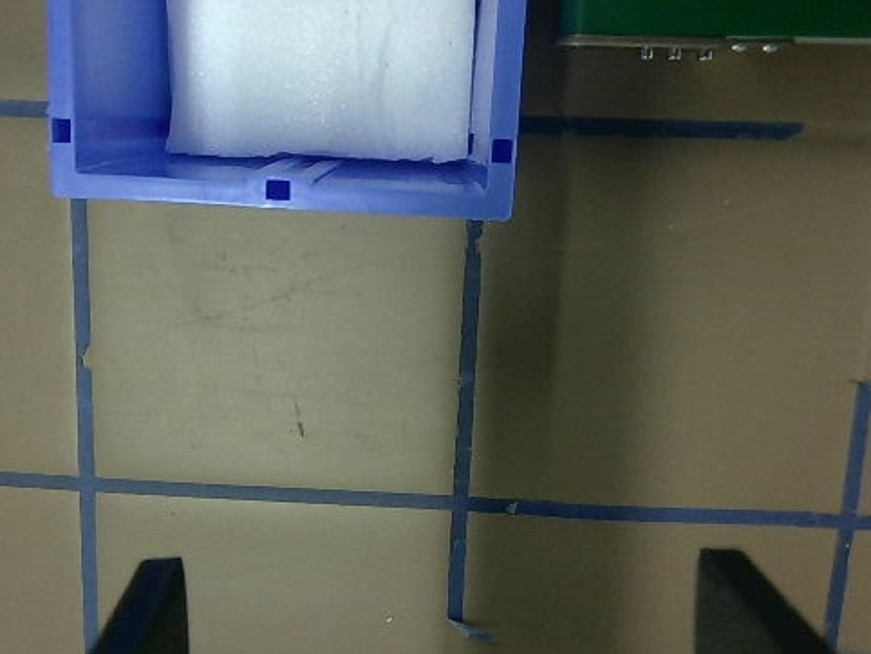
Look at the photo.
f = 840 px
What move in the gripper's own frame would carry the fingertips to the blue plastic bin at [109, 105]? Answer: left by 5.4in / up by 4.3in / forward by 9.8in
